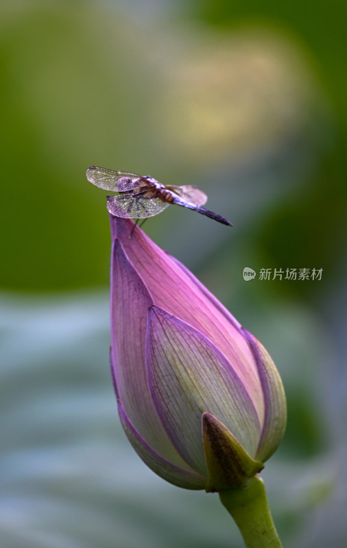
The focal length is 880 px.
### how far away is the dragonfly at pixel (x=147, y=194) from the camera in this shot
310 millimeters.

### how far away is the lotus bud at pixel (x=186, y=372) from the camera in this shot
265 millimeters.

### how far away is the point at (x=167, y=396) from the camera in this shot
264 millimeters.

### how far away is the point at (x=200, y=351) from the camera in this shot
267 millimeters.

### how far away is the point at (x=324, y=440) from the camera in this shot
459 millimeters.

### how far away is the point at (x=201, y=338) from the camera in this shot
268 millimeters.

